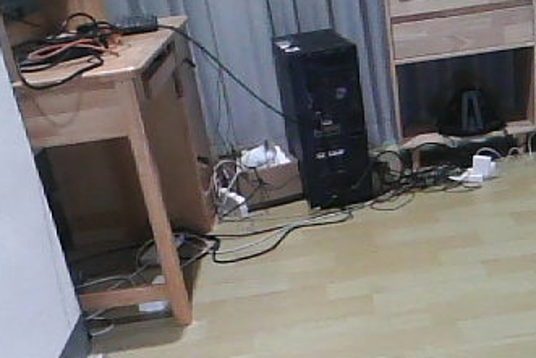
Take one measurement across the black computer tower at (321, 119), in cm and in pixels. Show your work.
Actual size ≈ 27.1 cm
Edge pixels: (286, 125), (363, 113)
Size in pixels = √((363 - 286)² + (125 - 113)²) = 78 px
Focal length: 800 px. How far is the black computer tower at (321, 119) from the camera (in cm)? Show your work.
Depth = focal length × actual size / size in pixels = 800 × 27.1 / 78 = 277.9 cm
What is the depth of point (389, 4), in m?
2.686
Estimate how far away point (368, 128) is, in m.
3.025
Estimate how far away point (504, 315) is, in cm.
190.8
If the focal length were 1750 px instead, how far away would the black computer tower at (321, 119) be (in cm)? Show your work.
Depth = focal length × actual size / size in pixels = 1750 × 27.1 / 78 = 608.0 cm
